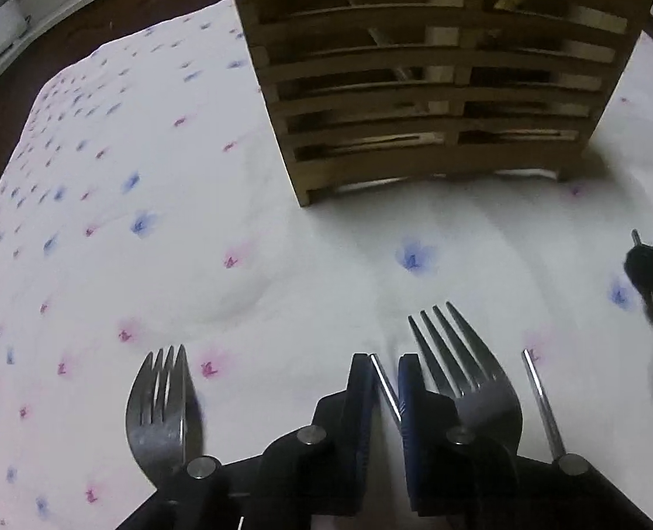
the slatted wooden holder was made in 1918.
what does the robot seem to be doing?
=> probably sorting utensils into a holder
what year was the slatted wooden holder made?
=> the slatted wooden holder was made in 1918.
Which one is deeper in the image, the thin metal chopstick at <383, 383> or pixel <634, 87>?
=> pixel <634, 87>
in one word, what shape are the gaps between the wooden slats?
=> rectangular
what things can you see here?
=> there are two forks, some thin metal rods, a slatted wooden holder, black gripper parts and a white cloth with small pink and blue flowers.
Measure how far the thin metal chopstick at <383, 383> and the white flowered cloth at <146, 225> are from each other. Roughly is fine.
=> 158 mm
